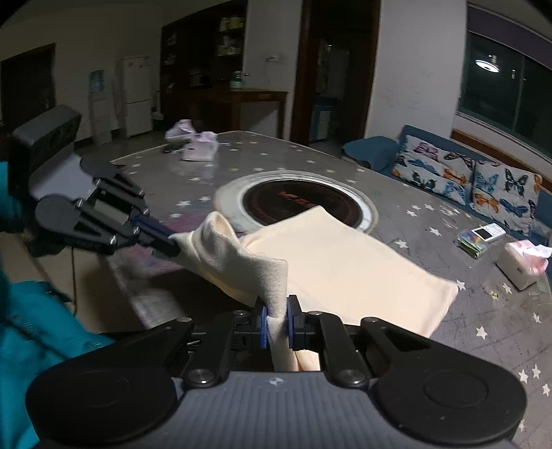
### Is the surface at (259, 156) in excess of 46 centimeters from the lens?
yes

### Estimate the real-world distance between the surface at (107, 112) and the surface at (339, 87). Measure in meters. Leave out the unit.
3.778

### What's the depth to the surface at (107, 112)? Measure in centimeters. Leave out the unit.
318.2

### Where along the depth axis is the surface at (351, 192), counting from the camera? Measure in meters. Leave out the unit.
0.568

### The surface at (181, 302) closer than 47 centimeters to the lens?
yes

